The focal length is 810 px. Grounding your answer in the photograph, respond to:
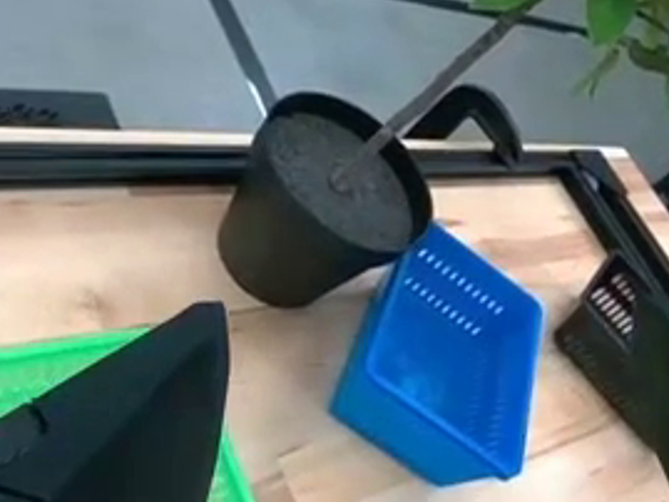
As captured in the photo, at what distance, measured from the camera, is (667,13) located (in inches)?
11.89

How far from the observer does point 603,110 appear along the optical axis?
3.123 meters

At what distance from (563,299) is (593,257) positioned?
0.098 m

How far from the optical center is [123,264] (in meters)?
0.478

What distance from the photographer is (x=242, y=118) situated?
2.001 m

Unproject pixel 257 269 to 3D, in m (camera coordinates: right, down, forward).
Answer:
(-0.047, 0.011, 0.501)

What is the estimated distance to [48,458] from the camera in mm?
66

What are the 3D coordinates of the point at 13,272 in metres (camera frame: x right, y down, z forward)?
(-0.171, 0.011, 0.436)

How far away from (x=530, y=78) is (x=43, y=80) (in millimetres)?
1855

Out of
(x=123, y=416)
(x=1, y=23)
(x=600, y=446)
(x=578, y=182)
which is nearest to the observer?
(x=123, y=416)

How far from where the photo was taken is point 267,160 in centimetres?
45.2

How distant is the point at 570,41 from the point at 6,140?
128.77 inches

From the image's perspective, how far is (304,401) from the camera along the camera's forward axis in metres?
0.499

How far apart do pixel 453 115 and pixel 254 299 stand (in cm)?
34.1

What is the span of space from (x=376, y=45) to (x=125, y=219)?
2210 millimetres

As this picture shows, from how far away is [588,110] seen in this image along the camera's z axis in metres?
3.047

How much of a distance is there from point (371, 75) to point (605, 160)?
5.366ft

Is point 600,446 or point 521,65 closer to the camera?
point 600,446

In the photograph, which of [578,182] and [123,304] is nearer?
[123,304]

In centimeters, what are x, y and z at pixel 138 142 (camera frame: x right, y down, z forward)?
(-12.6, -7.0, 51.8)

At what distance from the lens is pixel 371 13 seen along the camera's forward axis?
269.0 centimetres

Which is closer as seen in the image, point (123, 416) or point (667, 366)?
point (123, 416)

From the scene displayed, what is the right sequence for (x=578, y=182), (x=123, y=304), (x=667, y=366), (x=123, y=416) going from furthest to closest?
(x=578, y=182) > (x=123, y=304) > (x=667, y=366) > (x=123, y=416)
